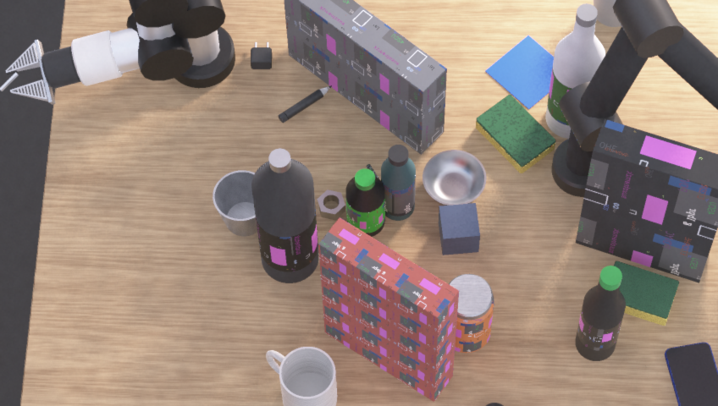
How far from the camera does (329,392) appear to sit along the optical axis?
8.972 ft

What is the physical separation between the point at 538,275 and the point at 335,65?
1.491 ft

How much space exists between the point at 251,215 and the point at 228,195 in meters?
0.050

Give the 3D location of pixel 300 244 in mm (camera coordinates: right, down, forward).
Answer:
(-86, 60, 2798)

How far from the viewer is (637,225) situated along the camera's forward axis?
110.66 inches

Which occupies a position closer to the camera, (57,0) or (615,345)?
(615,345)

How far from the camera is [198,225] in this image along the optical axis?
2953 millimetres

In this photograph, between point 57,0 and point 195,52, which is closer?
point 195,52

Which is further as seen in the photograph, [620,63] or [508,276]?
[508,276]

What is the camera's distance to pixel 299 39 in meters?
3.018

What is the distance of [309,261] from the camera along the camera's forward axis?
9.413 ft

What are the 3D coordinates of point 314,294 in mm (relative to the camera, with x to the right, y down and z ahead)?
(-67, 138, 2895)

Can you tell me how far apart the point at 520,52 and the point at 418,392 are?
1.997ft

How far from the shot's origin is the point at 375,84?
2.935 metres

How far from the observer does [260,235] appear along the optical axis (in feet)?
9.217

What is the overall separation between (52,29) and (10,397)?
32.23 inches

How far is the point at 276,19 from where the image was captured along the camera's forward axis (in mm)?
3126
